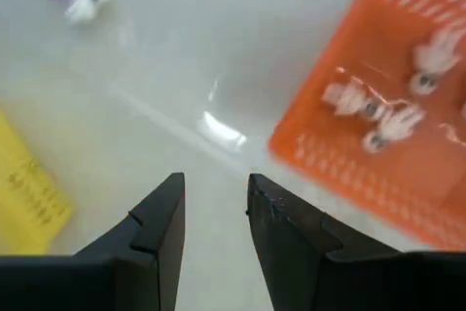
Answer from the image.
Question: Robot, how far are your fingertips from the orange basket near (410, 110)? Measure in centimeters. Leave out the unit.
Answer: 14.1

